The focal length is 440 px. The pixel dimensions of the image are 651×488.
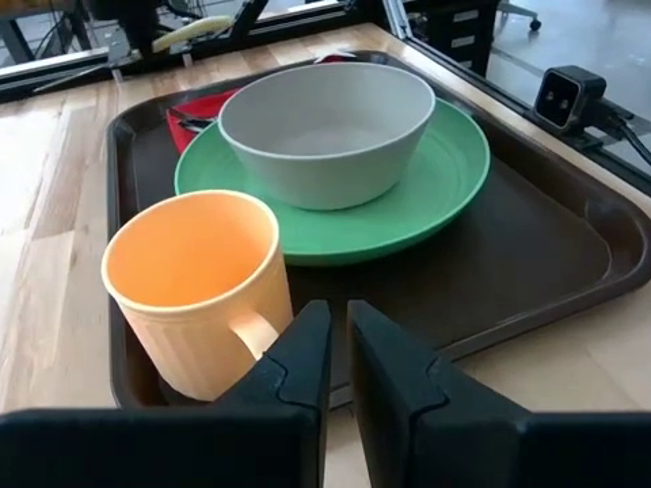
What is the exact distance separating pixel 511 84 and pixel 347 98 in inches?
90.62

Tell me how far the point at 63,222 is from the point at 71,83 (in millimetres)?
370

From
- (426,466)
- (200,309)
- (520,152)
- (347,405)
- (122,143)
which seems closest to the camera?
(426,466)

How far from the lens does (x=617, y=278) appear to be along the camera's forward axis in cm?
27.2

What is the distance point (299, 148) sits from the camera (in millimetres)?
423

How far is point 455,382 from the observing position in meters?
0.067

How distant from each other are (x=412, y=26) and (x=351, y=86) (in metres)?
0.428

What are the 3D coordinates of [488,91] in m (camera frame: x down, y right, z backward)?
(-0.174, 0.185, -0.509)

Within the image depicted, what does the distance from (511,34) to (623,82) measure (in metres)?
0.894

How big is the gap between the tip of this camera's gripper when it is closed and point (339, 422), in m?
0.145

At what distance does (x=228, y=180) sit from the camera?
0.397m

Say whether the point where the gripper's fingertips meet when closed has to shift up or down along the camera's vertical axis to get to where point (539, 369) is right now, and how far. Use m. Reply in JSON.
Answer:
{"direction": "down", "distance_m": 0.050}

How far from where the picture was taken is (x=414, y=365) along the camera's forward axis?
73 mm

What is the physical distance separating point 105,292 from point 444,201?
0.878 feet

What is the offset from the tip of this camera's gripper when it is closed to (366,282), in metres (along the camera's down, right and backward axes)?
(0.007, 0.024, -0.196)

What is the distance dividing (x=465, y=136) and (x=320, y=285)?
0.182 meters

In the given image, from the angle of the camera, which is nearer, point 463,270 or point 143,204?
point 463,270

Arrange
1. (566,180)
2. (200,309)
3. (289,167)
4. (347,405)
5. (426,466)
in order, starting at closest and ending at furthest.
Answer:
(426,466), (200,309), (347,405), (289,167), (566,180)

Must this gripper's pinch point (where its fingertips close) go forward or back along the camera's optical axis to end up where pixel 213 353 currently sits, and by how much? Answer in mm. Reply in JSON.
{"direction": "forward", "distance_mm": 90}

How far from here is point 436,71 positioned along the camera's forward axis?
0.570 meters

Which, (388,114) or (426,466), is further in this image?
(388,114)

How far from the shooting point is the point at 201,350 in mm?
198

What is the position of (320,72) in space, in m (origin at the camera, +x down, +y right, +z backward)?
(-0.160, -0.005, -0.409)

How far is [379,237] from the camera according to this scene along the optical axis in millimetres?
328

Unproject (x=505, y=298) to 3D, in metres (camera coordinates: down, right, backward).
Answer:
(0.035, 0.114, -0.286)

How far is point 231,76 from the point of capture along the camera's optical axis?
622 mm
